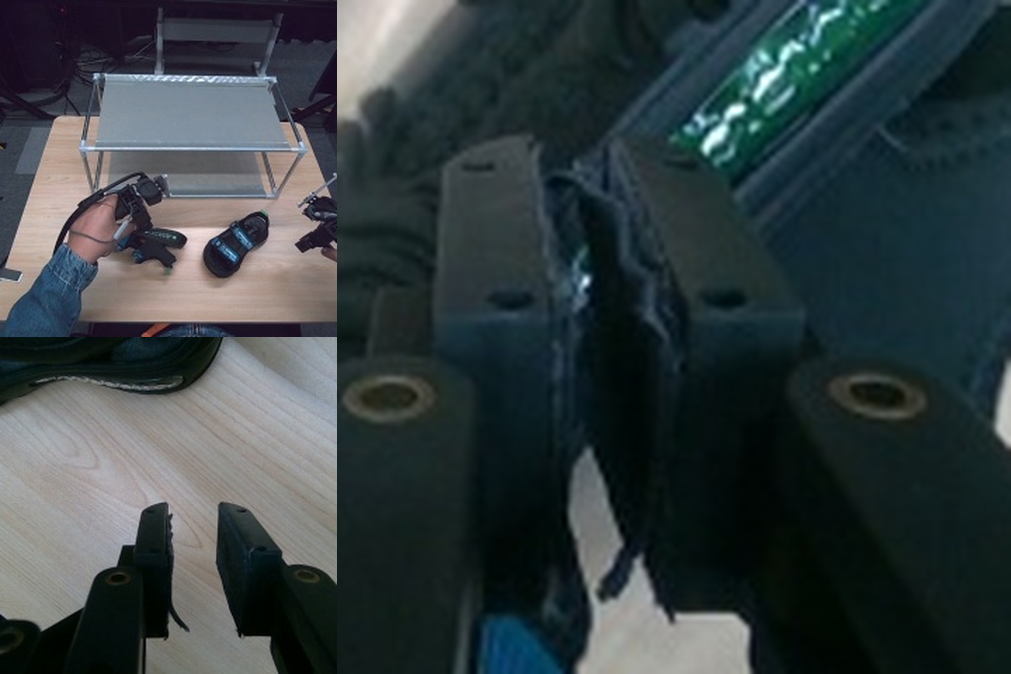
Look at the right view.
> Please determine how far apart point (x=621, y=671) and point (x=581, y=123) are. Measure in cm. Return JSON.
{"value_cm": 11.4}
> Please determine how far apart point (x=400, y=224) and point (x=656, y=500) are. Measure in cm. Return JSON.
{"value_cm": 6.0}
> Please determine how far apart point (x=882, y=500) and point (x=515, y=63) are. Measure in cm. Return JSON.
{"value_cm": 8.7}
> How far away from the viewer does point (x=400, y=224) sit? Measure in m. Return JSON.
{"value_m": 0.132}
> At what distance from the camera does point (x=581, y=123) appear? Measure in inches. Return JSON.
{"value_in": 4.9}
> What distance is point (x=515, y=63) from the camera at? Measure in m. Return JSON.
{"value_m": 0.137}
